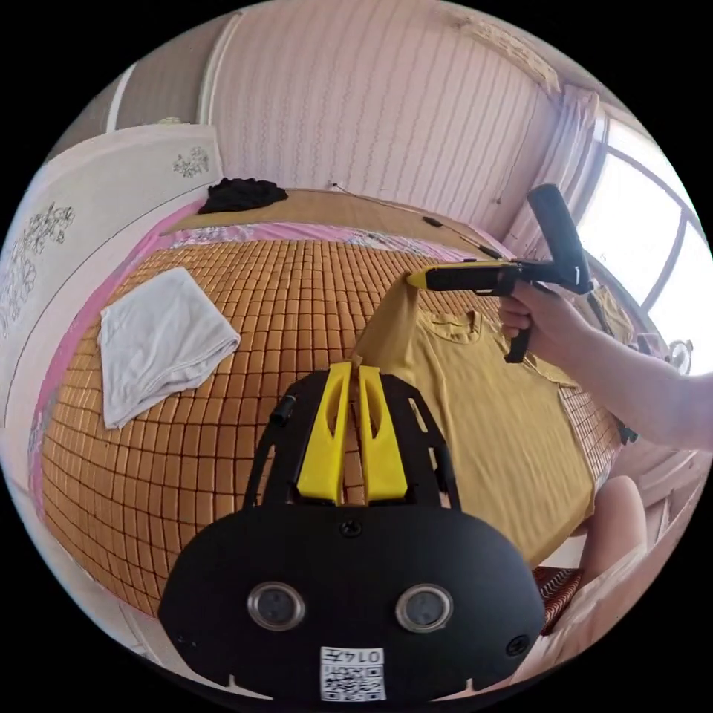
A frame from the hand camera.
depth at the surface at (493, 331)	46.1 centimetres.
lens-to-surface at (392, 469) distance	6.7 centimetres.
the surface at (206, 309) distance from lens	29.3 centimetres.
distance from the surface at (493, 331) to the surface at (206, 309)	62.2 centimetres.
greater camera distance (the surface at (431, 185), the surface at (316, 357))	The surface at (431, 185).
the surface at (201, 407) distance to camera	21.7 centimetres.
depth of the surface at (486, 512)	20.3 centimetres.
